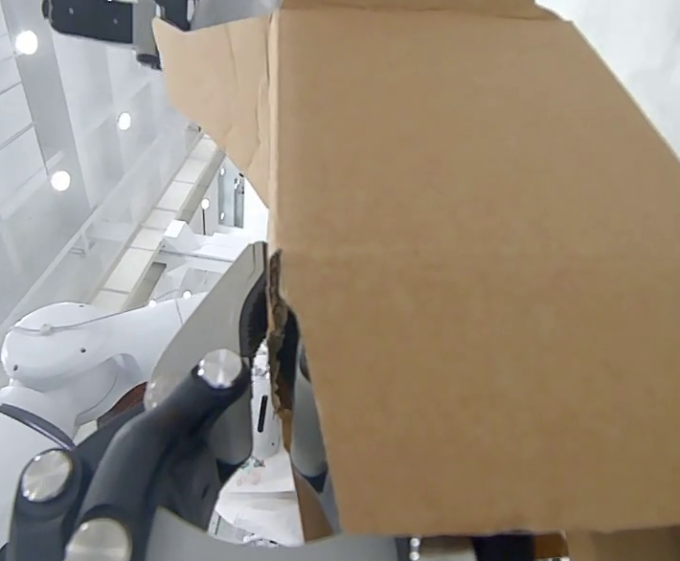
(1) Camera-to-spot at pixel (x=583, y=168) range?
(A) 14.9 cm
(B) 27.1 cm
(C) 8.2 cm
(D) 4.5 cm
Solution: (C) 8.2 cm
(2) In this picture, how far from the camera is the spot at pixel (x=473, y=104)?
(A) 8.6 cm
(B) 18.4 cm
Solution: (A) 8.6 cm
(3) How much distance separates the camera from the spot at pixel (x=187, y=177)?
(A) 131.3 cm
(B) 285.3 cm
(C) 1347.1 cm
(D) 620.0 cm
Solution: (D) 620.0 cm
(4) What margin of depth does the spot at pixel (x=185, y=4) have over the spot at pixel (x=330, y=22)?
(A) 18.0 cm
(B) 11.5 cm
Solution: (B) 11.5 cm
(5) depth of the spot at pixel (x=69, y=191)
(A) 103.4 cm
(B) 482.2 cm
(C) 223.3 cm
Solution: (B) 482.2 cm
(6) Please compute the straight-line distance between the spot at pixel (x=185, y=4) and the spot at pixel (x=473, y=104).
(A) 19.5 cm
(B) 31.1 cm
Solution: (A) 19.5 cm
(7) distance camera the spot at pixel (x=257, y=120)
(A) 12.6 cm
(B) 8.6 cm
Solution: (A) 12.6 cm
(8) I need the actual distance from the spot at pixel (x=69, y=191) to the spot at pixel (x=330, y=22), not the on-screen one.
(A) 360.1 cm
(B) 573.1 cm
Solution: (B) 573.1 cm
